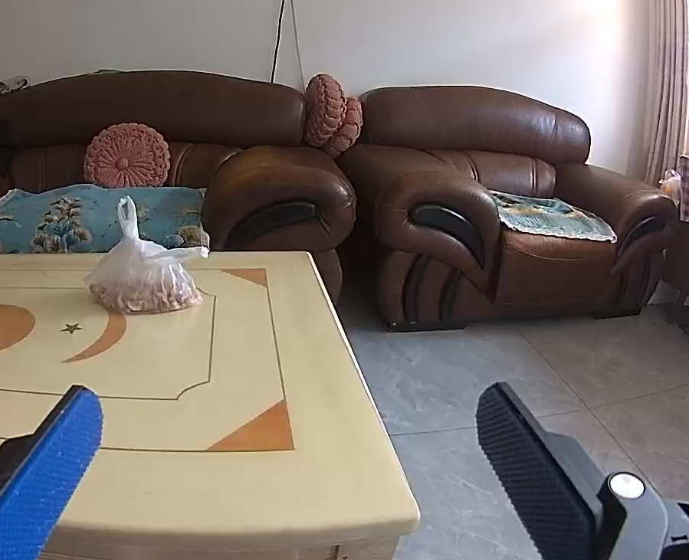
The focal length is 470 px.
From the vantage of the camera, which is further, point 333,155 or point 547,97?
point 547,97

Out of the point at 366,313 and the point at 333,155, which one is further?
the point at 333,155

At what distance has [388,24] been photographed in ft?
6.935

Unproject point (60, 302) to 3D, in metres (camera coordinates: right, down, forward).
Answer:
(-0.535, 0.048, 0.776)

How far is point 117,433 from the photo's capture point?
1.619 feet

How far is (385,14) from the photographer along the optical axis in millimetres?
2094

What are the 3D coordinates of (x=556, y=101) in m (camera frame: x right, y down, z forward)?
(1.263, -1.011, 2.418)

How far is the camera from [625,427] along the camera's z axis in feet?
4.092

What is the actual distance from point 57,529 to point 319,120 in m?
1.907

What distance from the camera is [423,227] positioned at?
1591 mm

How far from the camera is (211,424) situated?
537 mm

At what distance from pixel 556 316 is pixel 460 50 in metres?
1.420

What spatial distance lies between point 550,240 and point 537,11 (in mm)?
1508

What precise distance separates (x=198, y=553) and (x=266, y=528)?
76 mm

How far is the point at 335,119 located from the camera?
6.542 ft

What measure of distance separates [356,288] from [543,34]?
185.4cm

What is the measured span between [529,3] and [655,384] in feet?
6.747

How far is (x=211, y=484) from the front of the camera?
44.9cm

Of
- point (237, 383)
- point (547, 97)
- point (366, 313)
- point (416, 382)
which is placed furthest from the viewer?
point (547, 97)

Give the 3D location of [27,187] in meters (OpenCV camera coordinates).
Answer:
(-1.365, -0.394, 1.677)

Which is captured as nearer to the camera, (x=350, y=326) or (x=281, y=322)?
(x=281, y=322)

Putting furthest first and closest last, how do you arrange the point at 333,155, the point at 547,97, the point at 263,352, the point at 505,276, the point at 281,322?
the point at 547,97 > the point at 333,155 > the point at 505,276 > the point at 281,322 > the point at 263,352

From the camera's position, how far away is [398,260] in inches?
63.91
